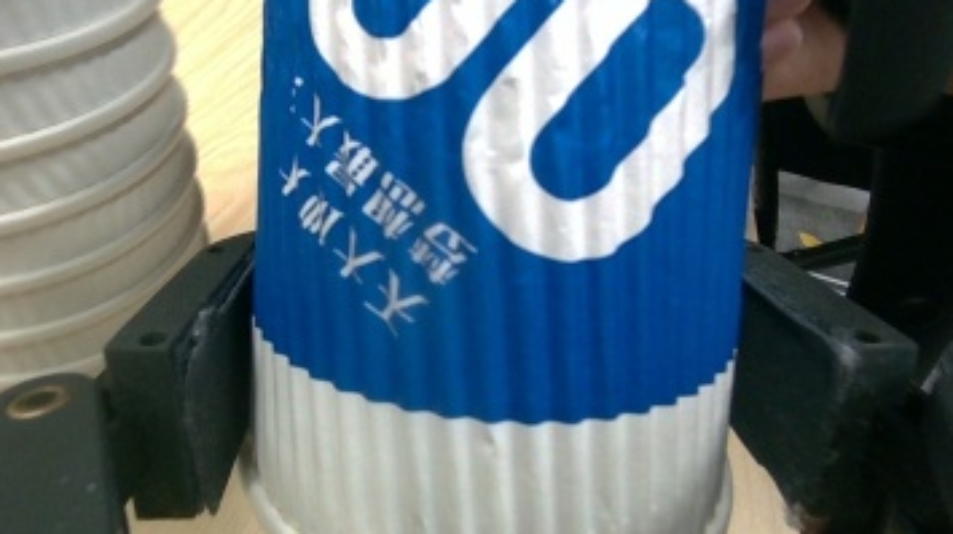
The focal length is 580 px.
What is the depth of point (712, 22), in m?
0.050
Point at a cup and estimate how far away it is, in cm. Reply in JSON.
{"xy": [497, 240], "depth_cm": 5.1}
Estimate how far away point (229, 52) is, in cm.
36.2
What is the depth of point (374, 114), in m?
0.051
